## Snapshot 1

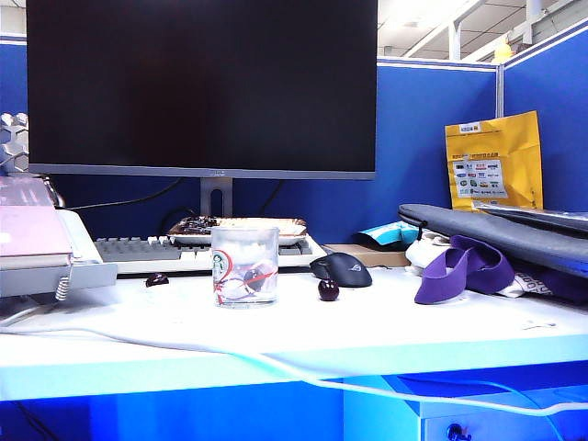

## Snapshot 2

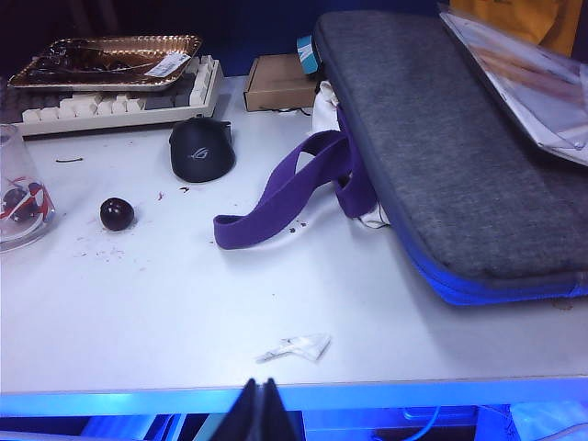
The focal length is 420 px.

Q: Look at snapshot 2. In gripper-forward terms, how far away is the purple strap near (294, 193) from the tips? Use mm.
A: around 233 millimetres
